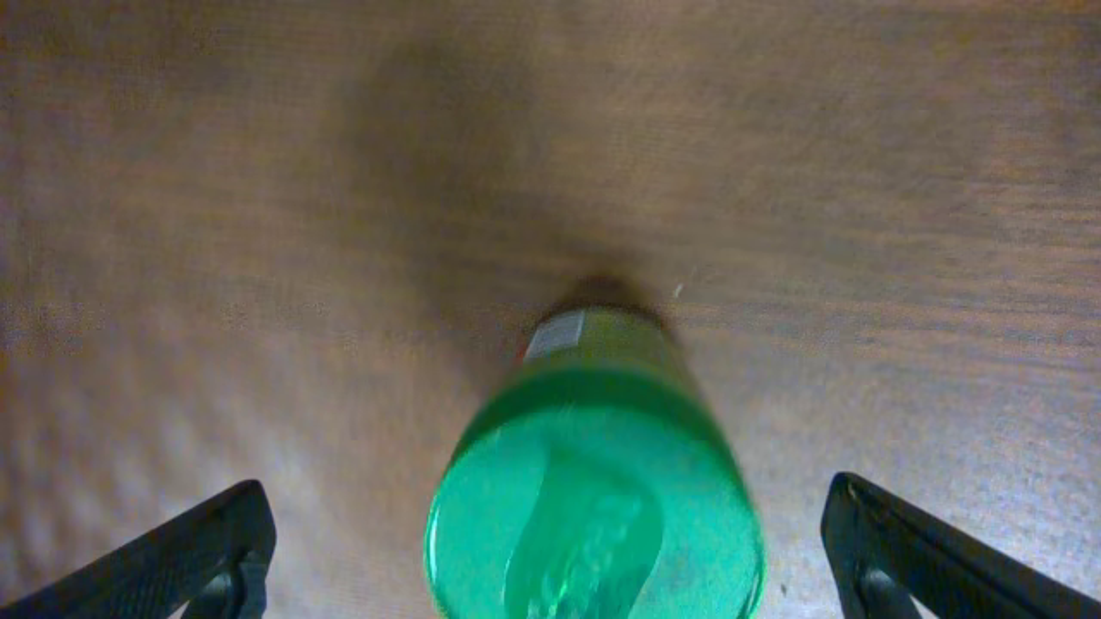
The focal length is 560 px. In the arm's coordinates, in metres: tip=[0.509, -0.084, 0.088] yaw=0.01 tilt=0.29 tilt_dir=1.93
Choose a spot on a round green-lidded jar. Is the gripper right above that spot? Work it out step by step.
Round green-lidded jar: pixel (594, 525)
Going straight down, the gripper lands at: (550, 487)
Error right in the picture ≈ 0.008 m
Error up in the picture ≈ -0.007 m
Picture right, in the arm's axes = (cos(yaw), sin(yaw)) = (cos(0.01), sin(0.01)) = (1.000, 0.010)
Picture up, in the arm's axes = (-sin(yaw), cos(yaw)) = (-0.010, 1.000)
Move = error right · picture right + error up · picture up = 0.008 · (1.000, 0.010) + (-0.007) · (-0.010, 1.000) = (0.008, -0.007) m
New position = tip + move = (0.509, -0.084) + (0.008, -0.007) = (0.517, -0.091) m
Length of the move = √(0.008² + (-0.007)²) = 0.011 m
Lined up (within 0.02 m)? 0.011 < 0.02, so yes
